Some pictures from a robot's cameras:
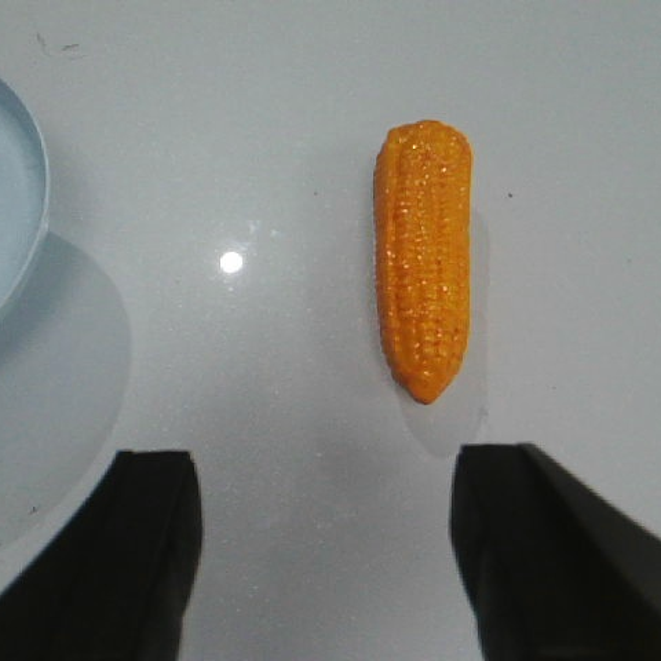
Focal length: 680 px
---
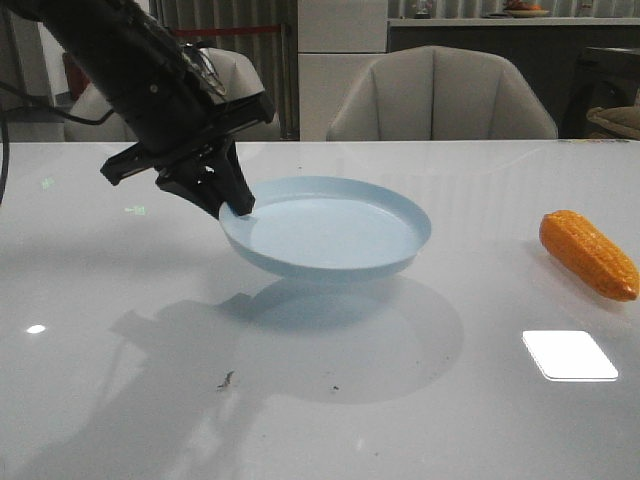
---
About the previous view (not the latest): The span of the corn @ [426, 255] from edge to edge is 4.1 cm.
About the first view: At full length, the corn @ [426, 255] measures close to 13.1 cm.
